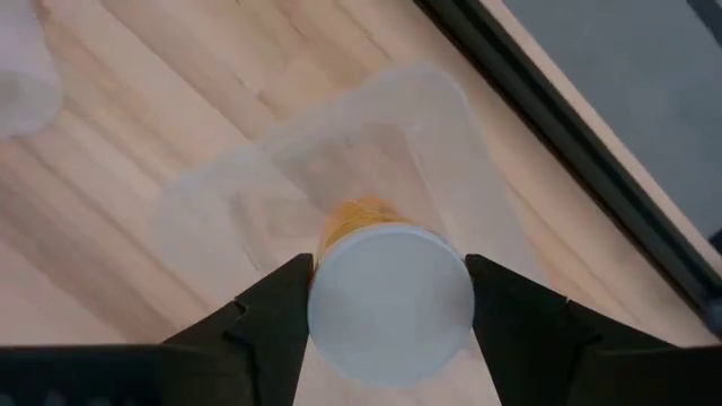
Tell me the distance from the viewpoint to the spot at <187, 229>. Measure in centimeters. Approx. 22.3cm
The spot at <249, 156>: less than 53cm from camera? Yes
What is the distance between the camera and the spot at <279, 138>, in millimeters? Approx. 223mm
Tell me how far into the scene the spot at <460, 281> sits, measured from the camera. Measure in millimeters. Approx. 94mm
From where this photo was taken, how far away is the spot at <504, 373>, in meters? Approx. 0.083m
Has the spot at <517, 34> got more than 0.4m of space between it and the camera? No
